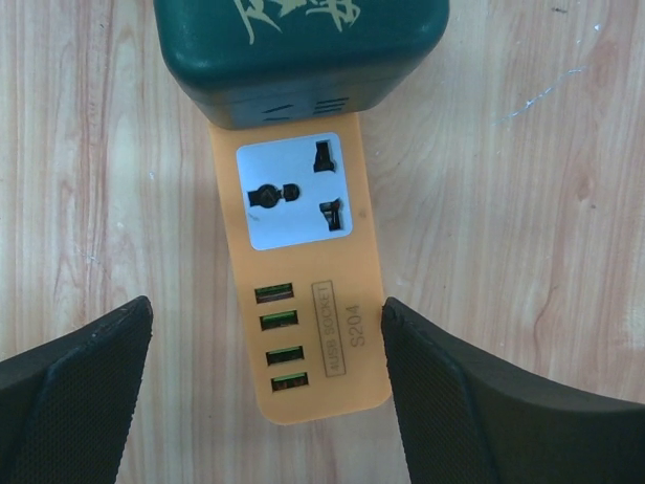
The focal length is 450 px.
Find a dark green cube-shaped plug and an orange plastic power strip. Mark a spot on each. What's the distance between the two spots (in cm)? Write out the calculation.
Dark green cube-shaped plug: pixel (275, 62), depth ≈ 8.5 cm
Orange plastic power strip: pixel (318, 355), depth ≈ 15.1 cm
Gap across the image ≈ 7.2 cm
Depth gap = 15.1 - 8.5 = 6.6 cm
Distance = √(gap across the image² + depth gap²) = √(7.2² + 6.6²) = 9.8 cm
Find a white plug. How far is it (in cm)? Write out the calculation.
Location: (291, 170)
Edge pixels: (286, 140), (303, 243)
Apparent span = √((303 - 286)² + (243 - 140)²) = 104 px
True span ≈ 3.3 cm
Depth = focal length × true span / apparent span = 450 × 3.3 / 104 = 14.3 cm
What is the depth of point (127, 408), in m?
0.13
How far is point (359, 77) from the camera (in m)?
0.09
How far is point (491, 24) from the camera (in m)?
0.17
